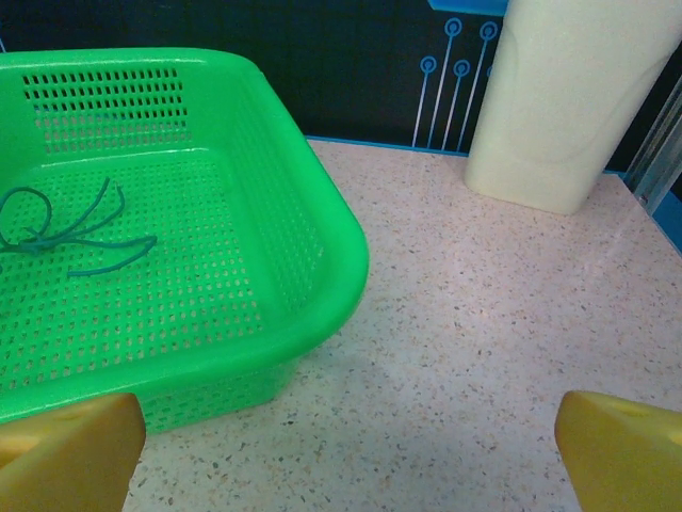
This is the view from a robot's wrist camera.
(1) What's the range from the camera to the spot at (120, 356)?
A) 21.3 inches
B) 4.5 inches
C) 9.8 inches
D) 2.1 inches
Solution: C) 9.8 inches
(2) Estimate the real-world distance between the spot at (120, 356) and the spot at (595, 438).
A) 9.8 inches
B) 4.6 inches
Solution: A) 9.8 inches
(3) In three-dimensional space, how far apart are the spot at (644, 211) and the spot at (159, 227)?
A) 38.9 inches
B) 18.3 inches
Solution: B) 18.3 inches
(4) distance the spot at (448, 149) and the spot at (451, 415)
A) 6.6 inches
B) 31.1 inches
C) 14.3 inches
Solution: C) 14.3 inches
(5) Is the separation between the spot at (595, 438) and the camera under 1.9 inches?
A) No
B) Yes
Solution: A) No
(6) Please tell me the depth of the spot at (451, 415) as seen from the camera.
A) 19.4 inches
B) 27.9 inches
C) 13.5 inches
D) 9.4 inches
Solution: D) 9.4 inches
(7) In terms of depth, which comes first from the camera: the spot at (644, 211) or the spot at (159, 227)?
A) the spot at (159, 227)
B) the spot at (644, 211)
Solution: A) the spot at (159, 227)
